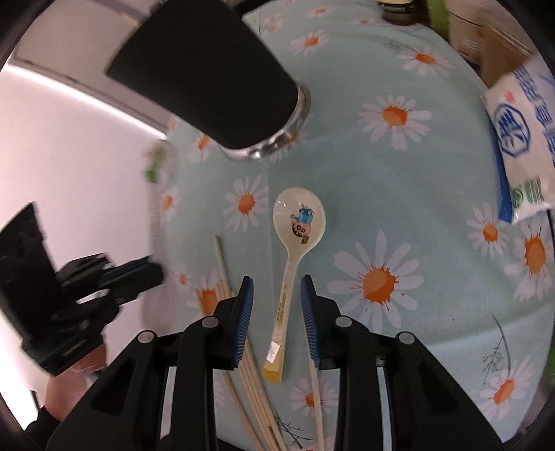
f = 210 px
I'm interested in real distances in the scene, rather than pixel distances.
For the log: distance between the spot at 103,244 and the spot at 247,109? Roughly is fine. 1.34 m
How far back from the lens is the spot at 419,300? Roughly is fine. 0.11 m
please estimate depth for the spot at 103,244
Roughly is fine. 0.99 m
